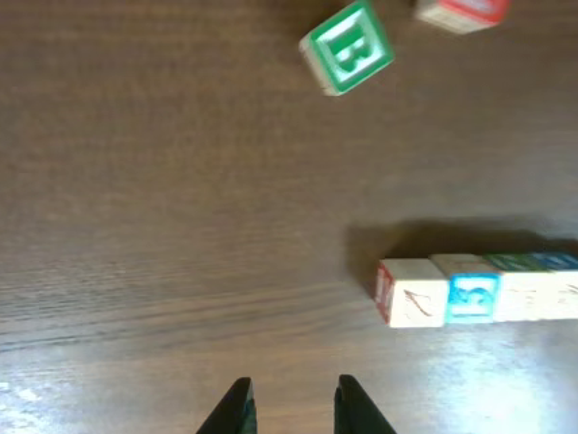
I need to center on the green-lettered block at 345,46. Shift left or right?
right
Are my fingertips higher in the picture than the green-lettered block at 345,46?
No
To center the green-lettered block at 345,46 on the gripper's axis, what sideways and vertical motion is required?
2.0 cm to the right; 6.6 cm up
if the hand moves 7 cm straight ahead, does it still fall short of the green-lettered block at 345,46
Yes
